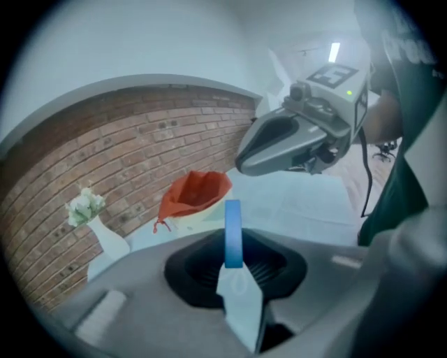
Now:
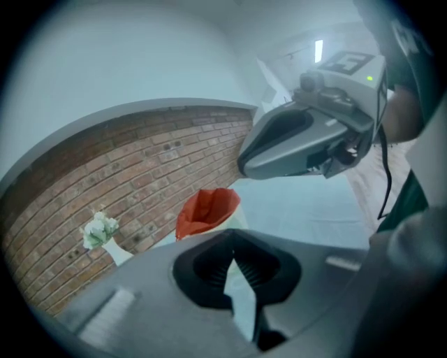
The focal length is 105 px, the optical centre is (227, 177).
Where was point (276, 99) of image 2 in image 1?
[282, 93]
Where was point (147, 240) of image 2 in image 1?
[133, 220]
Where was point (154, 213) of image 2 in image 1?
[142, 193]
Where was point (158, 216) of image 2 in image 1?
[146, 197]
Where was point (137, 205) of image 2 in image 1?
[126, 183]
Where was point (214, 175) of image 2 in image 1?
[209, 160]
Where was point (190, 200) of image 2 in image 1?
[179, 180]
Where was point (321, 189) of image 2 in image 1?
[316, 187]
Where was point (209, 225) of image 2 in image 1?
[194, 207]
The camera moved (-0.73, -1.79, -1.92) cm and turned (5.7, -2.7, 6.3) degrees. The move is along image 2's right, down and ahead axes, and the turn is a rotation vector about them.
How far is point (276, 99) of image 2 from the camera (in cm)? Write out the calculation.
Match in image 1: (282, 93)
Lens distortion: too large to triangulate
Estimated depth ≈ 169.2 cm
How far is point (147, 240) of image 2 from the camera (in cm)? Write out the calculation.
Match in image 1: (133, 220)
Lens distortion: too large to triangulate
Estimated depth ≈ 43.2 cm
